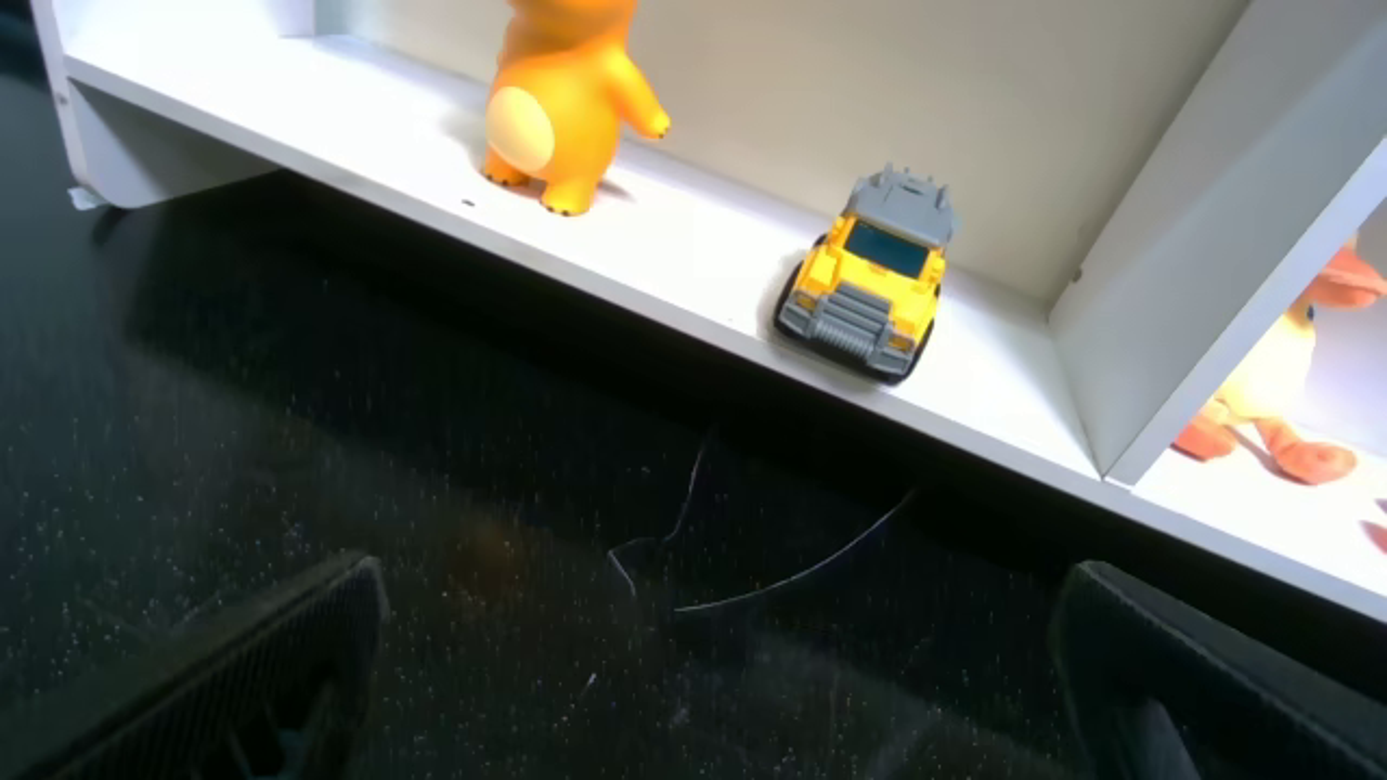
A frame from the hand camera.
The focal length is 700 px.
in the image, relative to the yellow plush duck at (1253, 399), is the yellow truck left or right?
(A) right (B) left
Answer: (B)
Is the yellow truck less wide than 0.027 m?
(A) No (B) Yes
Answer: (A)
